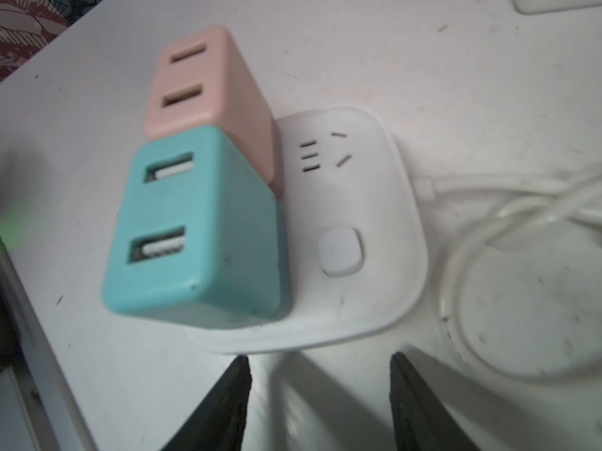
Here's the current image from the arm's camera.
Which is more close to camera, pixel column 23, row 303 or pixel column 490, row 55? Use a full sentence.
Of the two, pixel column 23, row 303 and pixel column 490, row 55, the one nearest the camera is pixel column 490, row 55.

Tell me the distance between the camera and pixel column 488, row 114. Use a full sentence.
The picture puts pixel column 488, row 114 at a depth of 4.9 inches.

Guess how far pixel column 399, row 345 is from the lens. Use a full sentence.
The z-distance from the camera to pixel column 399, row 345 is 3.9 inches.

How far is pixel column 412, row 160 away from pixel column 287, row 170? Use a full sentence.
The segment joining pixel column 412, row 160 and pixel column 287, row 170 has a length of 2.6 inches.

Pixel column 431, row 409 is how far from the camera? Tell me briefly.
Pixel column 431, row 409 is at a depth of 2.6 inches.

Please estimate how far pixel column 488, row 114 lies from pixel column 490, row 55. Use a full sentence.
Measured point to point, pixel column 488, row 114 and pixel column 490, row 55 are 1.7 inches apart.

